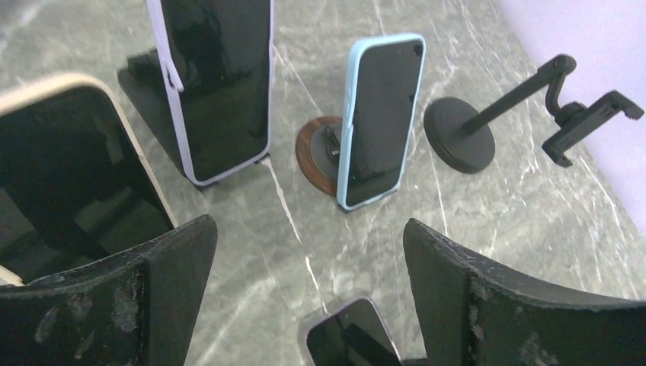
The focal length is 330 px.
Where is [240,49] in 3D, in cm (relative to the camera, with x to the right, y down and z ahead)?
(-5.2, -8.6, 21.0)

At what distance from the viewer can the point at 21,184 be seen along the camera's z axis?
0.131 metres

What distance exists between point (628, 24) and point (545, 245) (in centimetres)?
43.7

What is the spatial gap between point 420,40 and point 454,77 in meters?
0.282

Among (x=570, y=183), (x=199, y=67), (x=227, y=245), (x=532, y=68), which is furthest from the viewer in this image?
(x=532, y=68)

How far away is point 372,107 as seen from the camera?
10.33 inches

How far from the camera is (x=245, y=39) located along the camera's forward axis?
20.8cm

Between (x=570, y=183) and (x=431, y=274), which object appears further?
(x=570, y=183)

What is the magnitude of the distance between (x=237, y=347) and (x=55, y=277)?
0.625 ft

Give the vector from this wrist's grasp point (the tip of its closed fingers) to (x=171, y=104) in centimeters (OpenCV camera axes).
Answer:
(-8.7, -6.7, 5.3)

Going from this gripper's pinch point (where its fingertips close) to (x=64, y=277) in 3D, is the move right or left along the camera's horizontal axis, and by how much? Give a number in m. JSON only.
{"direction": "left", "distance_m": 0.059}

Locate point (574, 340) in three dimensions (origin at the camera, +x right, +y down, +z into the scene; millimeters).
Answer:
(40, 24, 51)

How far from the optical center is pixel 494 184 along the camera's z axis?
445mm

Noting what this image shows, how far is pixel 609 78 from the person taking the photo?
59.3 centimetres

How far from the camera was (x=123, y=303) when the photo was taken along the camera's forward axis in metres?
0.080

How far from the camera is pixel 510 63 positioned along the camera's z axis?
1.963 ft

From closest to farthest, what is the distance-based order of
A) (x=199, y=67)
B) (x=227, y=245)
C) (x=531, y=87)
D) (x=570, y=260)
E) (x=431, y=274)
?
(x=431, y=274)
(x=199, y=67)
(x=227, y=245)
(x=531, y=87)
(x=570, y=260)

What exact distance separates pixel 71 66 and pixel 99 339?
11.43 inches

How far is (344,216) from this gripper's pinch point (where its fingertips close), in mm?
181

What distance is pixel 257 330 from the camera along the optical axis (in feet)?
0.839

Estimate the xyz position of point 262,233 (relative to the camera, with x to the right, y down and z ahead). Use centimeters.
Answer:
(-5.2, 4.2, 28.7)

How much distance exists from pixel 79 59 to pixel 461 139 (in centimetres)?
41.8

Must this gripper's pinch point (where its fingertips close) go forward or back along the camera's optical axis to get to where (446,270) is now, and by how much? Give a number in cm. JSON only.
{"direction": "back", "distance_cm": 5.4}

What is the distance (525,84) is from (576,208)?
0.269 meters

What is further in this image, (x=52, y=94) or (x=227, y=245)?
(x=227, y=245)

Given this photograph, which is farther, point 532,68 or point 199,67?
point 532,68

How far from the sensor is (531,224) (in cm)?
44.4
